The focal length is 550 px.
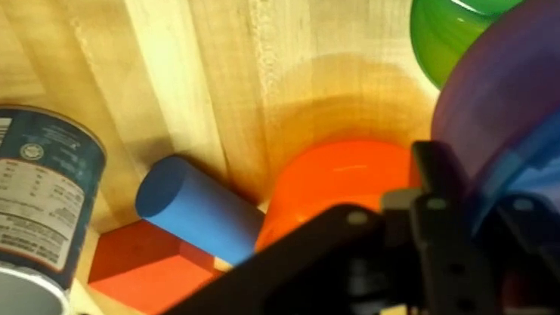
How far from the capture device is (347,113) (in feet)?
0.99

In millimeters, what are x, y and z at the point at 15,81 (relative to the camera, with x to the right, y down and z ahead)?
(-128, -38, 288)

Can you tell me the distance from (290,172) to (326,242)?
21.3 centimetres

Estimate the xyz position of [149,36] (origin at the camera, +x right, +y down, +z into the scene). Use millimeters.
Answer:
(-60, -56, 262)

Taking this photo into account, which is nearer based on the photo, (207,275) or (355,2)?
(355,2)

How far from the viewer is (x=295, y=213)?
294mm

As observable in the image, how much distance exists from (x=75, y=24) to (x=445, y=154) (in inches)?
7.24

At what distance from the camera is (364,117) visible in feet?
1.00

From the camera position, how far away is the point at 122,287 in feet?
1.26

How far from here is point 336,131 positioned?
1.026ft

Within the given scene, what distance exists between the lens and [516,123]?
0.11 m

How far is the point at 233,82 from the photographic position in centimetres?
28.5

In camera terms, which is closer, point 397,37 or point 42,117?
point 397,37

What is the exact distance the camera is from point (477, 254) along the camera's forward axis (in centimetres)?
9.8

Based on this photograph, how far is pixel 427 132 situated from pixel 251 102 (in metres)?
0.10

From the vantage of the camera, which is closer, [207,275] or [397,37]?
[397,37]

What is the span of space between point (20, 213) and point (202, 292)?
0.653 ft
